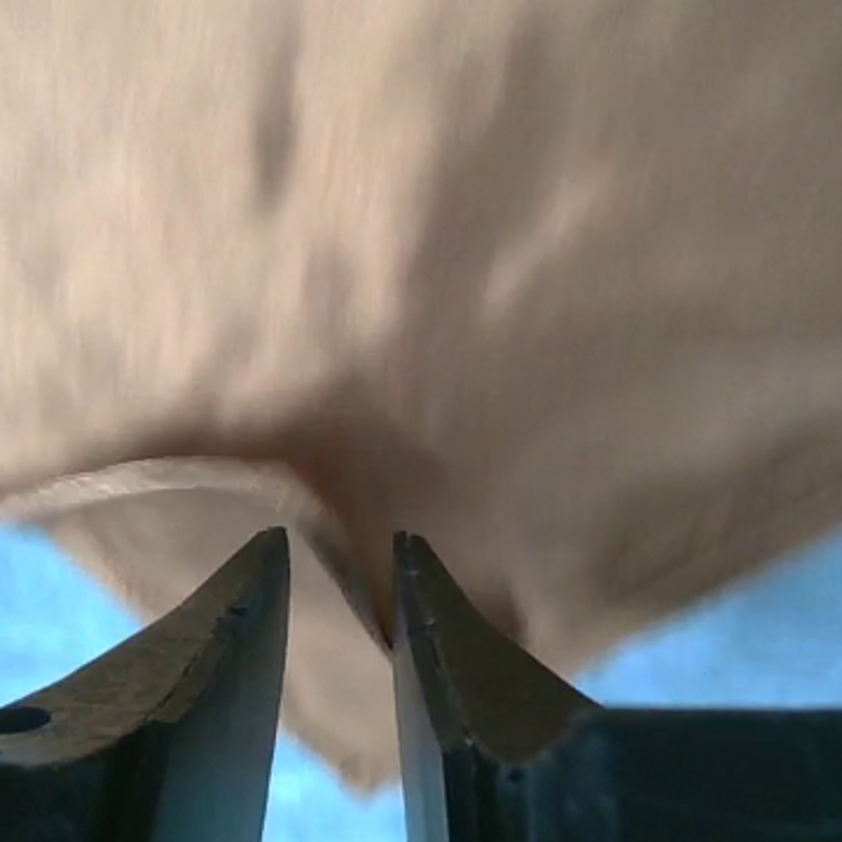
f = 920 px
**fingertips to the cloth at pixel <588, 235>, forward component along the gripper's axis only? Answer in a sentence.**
The remaining forward travel before the fingers are even with the cloth at pixel <588, 235> is 1.8 centimetres.

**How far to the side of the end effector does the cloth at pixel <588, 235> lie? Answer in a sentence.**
The lateral move that lines the hand up with the cloth at pixel <588, 235> is 3.4 centimetres to the right.

